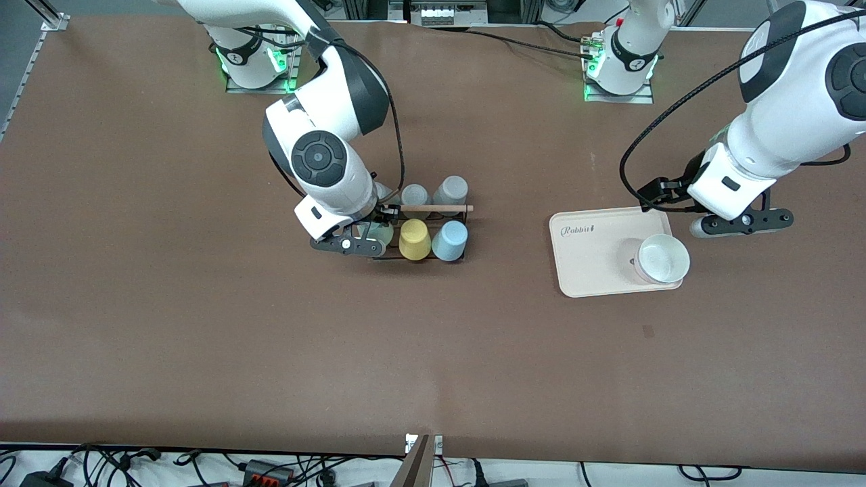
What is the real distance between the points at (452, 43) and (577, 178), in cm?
54.9
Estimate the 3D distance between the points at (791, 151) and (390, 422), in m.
0.86
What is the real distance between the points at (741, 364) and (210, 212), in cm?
135.2
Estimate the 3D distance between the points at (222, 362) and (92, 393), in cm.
28.9
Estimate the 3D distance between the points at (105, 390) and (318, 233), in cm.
74.2
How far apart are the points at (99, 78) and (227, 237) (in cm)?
66.0
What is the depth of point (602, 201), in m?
1.15
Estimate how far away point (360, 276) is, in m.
1.09
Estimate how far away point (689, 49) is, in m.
1.32
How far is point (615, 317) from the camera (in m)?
1.06
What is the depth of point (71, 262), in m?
1.10
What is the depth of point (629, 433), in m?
0.97
